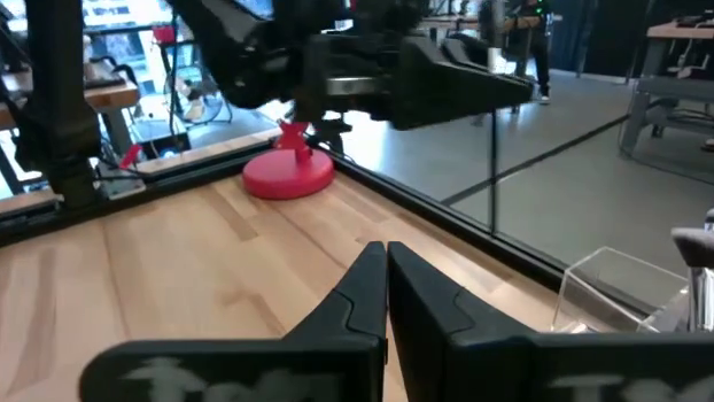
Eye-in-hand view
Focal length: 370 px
Query: I'd like the distance from the camera to the point at [676, 44].
(A) 127.9 cm (B) 214.1 cm
Result: B
Query: Would the point at [556, 347] be more than 8.7 cm from the camera in this shot?
(A) Yes (B) No
Result: B
Query: How much distance separates the camera from the point at [287, 230]?
(A) 29.6 cm (B) 48.5 cm
Result: B
Query: closest to cam between the point at [552, 109] and the point at [202, 224]?
(A) the point at [202, 224] (B) the point at [552, 109]
Result: A
